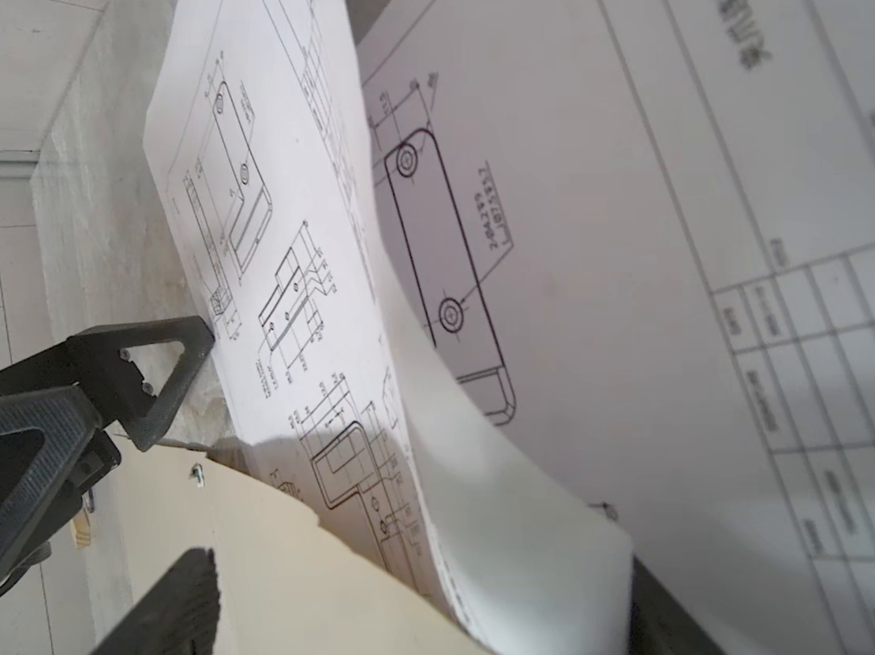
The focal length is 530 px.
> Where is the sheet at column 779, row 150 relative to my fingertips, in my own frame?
right by 0.056 meters, up by 0.068 meters, forward by 0.014 meters
